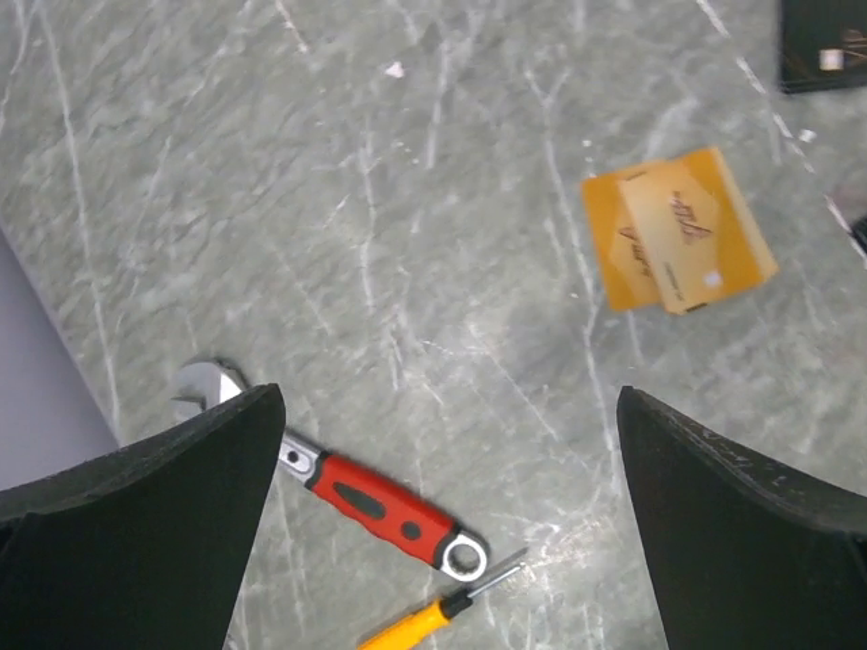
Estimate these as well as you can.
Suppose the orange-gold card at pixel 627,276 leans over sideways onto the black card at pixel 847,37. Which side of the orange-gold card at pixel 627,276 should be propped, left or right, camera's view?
right
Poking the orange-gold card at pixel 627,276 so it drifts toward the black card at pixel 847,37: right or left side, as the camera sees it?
left
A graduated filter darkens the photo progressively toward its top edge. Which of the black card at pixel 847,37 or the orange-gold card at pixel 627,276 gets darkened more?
the black card
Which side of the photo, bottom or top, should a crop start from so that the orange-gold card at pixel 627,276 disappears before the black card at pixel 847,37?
bottom
